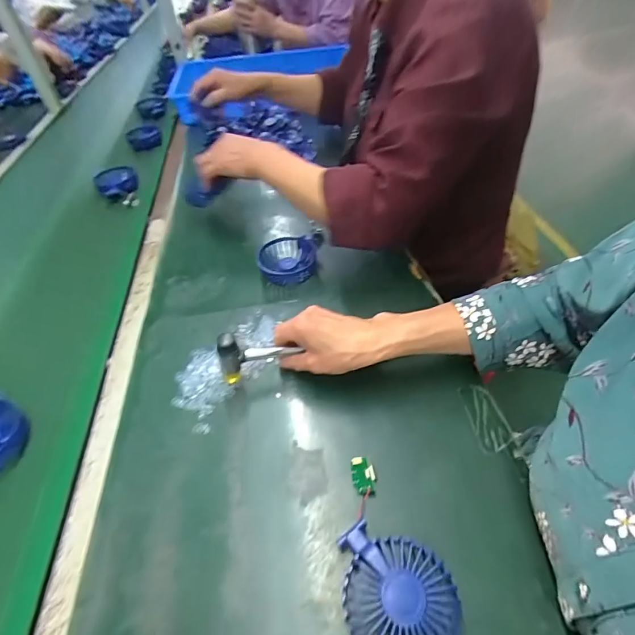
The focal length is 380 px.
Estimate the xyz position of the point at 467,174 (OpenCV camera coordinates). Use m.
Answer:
(0.199, -0.190, 0.512)

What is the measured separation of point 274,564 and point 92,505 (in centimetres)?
18.6

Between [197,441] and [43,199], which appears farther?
[43,199]

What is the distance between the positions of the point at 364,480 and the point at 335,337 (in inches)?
5.46

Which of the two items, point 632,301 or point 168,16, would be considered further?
point 168,16

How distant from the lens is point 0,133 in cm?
101.1

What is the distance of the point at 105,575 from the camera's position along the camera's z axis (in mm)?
324

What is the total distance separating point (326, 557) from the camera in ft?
1.068

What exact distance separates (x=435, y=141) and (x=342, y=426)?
34.5cm

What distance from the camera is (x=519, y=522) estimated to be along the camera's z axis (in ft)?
1.097

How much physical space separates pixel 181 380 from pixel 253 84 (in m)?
0.680

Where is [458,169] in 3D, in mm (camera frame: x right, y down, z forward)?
(181, -190, 494)

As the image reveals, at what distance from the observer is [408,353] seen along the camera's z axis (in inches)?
15.81

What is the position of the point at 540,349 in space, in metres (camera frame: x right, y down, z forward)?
(0.225, 0.032, 0.386)

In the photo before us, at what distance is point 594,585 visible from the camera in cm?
23.5

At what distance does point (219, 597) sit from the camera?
1.027 ft

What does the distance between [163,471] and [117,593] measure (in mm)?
100

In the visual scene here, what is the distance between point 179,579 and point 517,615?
27.0 centimetres

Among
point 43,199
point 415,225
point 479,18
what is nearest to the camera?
point 479,18

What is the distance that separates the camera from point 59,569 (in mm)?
338

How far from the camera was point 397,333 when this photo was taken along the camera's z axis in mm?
389

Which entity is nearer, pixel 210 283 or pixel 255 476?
pixel 255 476

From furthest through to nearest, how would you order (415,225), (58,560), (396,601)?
1. (415,225)
2. (58,560)
3. (396,601)
